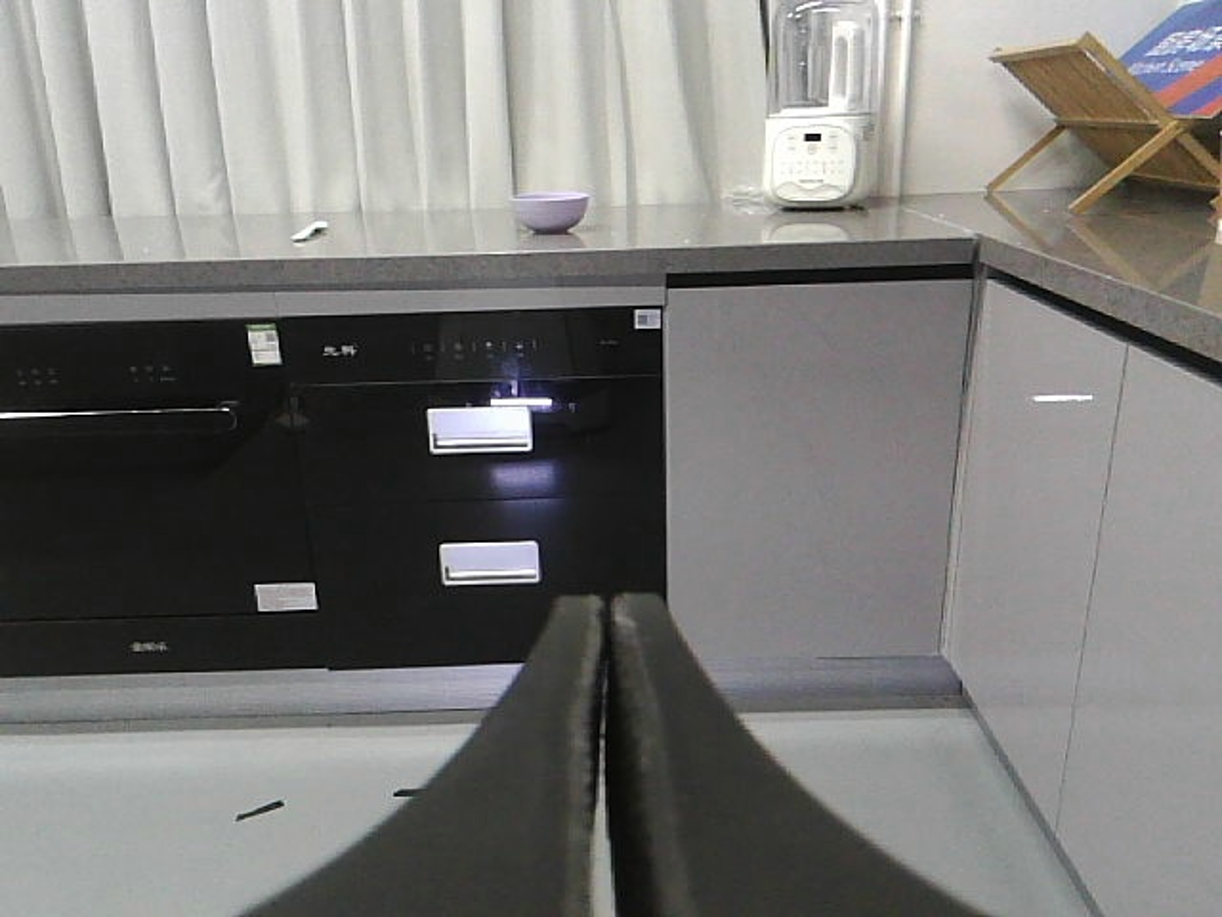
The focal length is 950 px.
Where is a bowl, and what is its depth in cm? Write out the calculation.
Pixel: (548, 211)
Edge pixels: (514, 212), (585, 212)
Span in pixels = 585 - 514 = 71 px
True span ≈ 11.5 cm
Distance = focal length * true span / span in pixels = 950 * 11.5 / 71 = 153.9 cm
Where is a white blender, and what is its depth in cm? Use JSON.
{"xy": [821, 157], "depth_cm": 168.7}
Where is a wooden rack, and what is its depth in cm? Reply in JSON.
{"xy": [1096, 100], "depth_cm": 162.9}
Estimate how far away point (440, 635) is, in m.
1.62
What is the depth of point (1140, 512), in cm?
99.2
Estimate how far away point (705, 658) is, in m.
1.62
